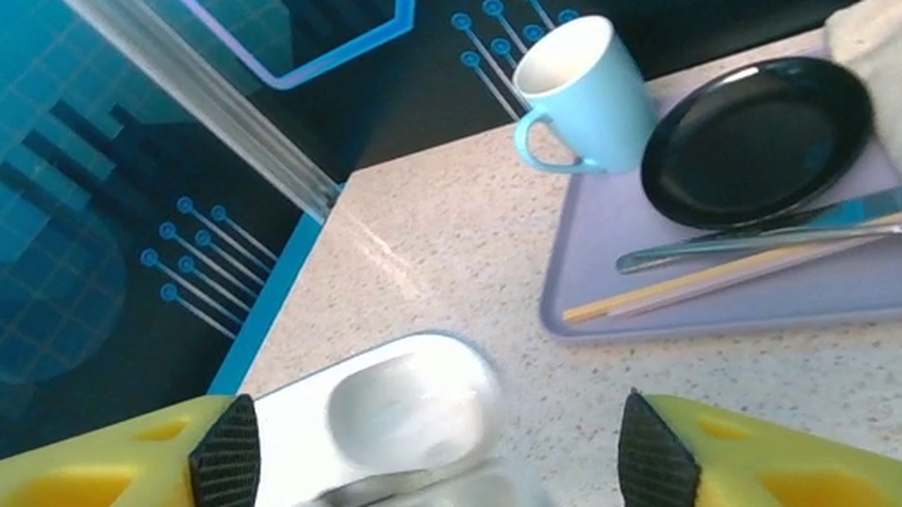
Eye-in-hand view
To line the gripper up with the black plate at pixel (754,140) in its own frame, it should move 21.6 cm right and 11.4 cm down.
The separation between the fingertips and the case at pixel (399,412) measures 1.5 cm.
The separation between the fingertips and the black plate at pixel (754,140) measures 43.5 cm.
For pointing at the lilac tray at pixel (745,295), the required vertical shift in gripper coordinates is down.
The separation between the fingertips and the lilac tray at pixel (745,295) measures 36.3 cm.
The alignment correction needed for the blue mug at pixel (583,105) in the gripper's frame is 10.7 cm right and 10.2 cm down.
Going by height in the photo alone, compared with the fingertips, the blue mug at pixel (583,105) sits higher.
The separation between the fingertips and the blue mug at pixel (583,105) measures 42.2 cm.
